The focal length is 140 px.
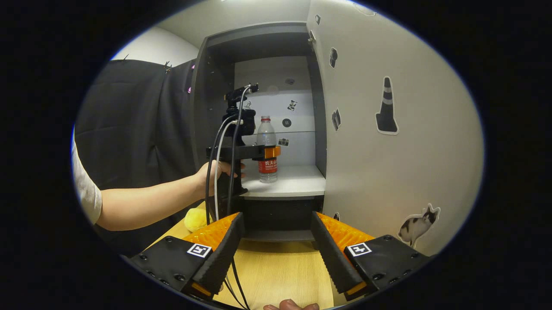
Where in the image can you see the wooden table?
[280, 267]

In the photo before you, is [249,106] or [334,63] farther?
[249,106]

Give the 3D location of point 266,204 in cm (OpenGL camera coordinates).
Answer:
(-4.6, -23.8, -59.4)

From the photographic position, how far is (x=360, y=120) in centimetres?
15.2

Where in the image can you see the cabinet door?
(388, 172)

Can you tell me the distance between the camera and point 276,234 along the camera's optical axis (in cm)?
40.5

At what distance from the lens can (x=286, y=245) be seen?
0.441 m

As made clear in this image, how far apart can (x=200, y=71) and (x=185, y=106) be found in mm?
469

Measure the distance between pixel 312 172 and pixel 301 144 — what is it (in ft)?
0.549

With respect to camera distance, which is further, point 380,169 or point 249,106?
point 249,106

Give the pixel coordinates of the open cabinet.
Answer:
(258, 38)

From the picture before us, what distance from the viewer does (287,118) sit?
1.816 ft

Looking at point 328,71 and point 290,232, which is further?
point 290,232

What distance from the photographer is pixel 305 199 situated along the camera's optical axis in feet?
2.023

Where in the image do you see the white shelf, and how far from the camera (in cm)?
(297,183), 38.6 cm

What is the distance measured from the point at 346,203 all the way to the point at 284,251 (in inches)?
15.05

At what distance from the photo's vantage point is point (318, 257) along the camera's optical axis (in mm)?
364

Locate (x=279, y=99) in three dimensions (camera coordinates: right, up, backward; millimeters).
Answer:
(11, 284, -537)

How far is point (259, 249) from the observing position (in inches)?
16.83

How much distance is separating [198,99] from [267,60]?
1.366 ft

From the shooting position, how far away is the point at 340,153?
237 mm
